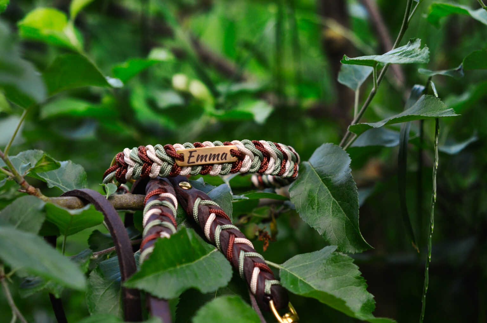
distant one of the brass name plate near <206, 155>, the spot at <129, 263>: brass name plate near <206, 155>
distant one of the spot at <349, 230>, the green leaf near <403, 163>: green leaf near <403, 163>
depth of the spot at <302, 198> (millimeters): 307
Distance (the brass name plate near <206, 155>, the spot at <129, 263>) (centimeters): 8.9
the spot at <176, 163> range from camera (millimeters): 288
